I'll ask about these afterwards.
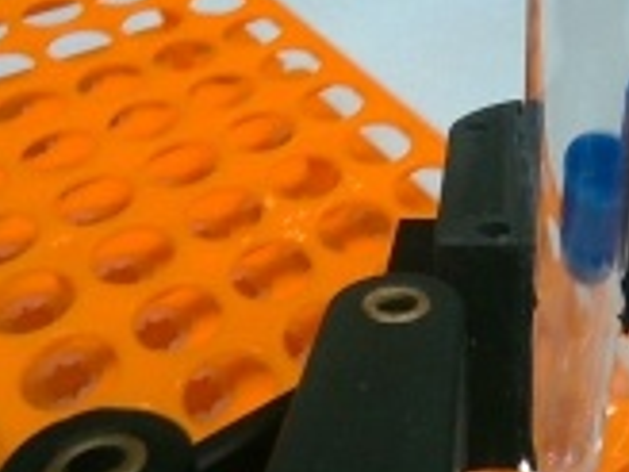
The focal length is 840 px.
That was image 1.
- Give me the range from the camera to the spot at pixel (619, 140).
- Roughly 74 millimetres from the viewpoint.
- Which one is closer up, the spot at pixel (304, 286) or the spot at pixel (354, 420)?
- The spot at pixel (354, 420) is nearer.
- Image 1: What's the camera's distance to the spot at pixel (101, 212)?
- 217 millimetres from the camera.
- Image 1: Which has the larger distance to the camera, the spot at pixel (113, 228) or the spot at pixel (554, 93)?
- That would be the spot at pixel (113, 228).
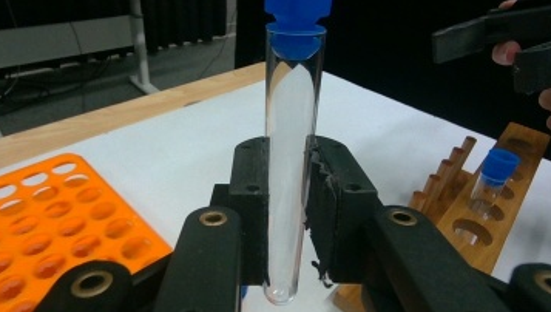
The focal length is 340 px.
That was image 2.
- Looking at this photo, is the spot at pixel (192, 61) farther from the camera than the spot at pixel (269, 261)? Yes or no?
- Yes.
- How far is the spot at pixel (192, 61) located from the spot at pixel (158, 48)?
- I'd say 273 millimetres.
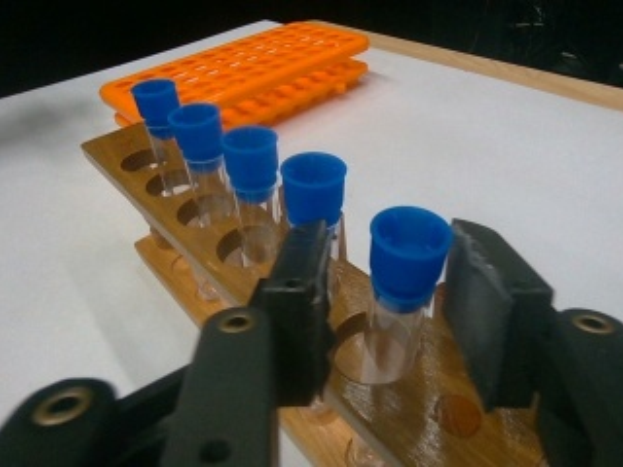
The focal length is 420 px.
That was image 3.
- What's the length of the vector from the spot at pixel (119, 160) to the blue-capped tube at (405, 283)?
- 179 millimetres or so.
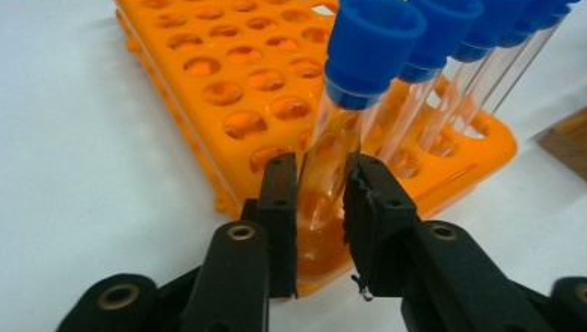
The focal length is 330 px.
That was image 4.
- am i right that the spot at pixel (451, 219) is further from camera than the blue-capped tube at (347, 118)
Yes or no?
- Yes.
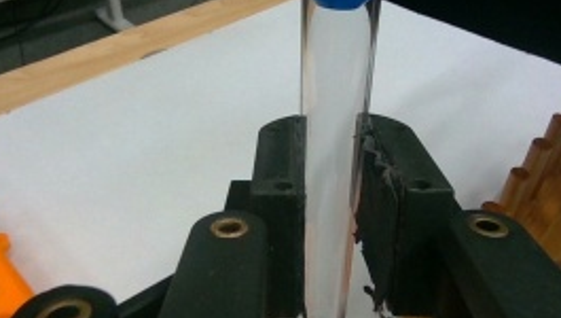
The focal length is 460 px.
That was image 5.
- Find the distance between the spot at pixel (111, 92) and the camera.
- Looks like 383 millimetres.
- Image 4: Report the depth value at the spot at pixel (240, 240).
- The depth is 68 millimetres.
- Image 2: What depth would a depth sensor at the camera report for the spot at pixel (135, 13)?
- It's about 1592 millimetres away.
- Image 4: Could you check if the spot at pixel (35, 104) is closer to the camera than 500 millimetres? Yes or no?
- Yes.
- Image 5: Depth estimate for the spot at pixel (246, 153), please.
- I'd say 328 millimetres.
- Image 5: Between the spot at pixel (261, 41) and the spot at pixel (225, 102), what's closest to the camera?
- The spot at pixel (225, 102) is nearer the lens.
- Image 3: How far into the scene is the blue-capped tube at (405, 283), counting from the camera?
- The camera is 74 millimetres from the blue-capped tube at (405, 283).
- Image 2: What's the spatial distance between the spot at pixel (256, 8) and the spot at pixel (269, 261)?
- Approximately 1456 millimetres.
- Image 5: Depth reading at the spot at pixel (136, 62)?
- About 418 millimetres from the camera.
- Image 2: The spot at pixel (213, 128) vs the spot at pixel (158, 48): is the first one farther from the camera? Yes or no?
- No.
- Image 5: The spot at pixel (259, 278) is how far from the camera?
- I'd say 61 millimetres.
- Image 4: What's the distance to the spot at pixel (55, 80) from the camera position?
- About 211 millimetres from the camera.
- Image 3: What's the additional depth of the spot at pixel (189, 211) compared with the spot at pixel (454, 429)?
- About 89 millimetres.
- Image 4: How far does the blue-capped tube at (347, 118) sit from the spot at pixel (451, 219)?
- roughly 134 millimetres
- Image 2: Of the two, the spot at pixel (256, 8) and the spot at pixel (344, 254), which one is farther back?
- Probably the spot at pixel (256, 8).
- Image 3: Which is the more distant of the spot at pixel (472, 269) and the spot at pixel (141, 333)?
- The spot at pixel (141, 333) is farther.
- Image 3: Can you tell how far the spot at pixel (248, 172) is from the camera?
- It's roughly 123 millimetres from the lens.
